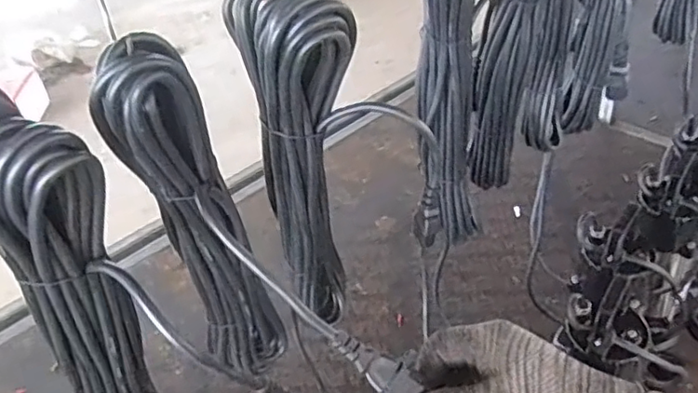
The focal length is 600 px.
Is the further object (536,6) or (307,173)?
(536,6)

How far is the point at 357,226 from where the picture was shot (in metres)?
1.250

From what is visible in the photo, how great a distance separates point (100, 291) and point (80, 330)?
0.034 metres

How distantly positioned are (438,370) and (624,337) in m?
0.327

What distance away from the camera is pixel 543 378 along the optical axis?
376 millimetres

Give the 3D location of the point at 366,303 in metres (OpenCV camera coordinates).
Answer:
(0.031, 0.190, 1.074)

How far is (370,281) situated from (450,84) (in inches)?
23.14

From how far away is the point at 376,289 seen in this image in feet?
3.599

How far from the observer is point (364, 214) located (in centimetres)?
127.1

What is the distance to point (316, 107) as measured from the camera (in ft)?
1.486

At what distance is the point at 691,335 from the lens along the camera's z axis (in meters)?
0.904

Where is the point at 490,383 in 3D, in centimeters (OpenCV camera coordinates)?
(9.1, 11.9, 38.4)

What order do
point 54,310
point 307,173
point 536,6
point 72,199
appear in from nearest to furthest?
point 72,199 < point 54,310 < point 307,173 < point 536,6

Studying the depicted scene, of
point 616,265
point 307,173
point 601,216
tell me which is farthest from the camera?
point 601,216

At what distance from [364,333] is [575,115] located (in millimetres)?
480

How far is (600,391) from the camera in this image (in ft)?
1.224

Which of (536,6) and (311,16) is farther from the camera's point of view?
(536,6)

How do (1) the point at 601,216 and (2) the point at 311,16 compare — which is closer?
(2) the point at 311,16

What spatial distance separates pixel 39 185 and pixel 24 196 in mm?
11

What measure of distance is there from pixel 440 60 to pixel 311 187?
0.629 feet

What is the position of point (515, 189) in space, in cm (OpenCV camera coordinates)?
(34.2, -1.5, 123.1)

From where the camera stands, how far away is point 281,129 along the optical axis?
0.456 m

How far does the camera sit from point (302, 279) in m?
0.561
